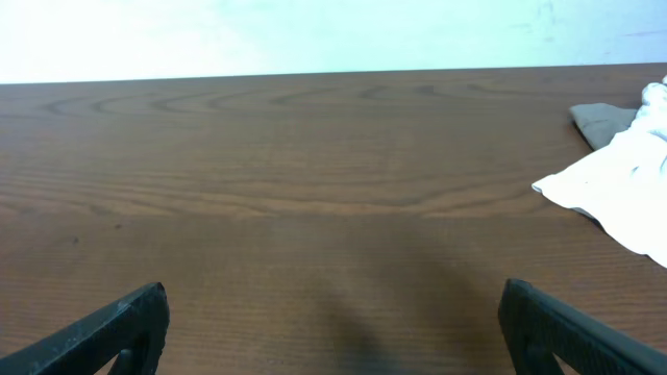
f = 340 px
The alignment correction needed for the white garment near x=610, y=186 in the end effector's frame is 25.9 centimeters right and 5.9 centimeters down.
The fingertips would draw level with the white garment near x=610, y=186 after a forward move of 21.4 centimeters.
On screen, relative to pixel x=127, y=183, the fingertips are lower.
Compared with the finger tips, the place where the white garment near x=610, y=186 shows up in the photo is higher.
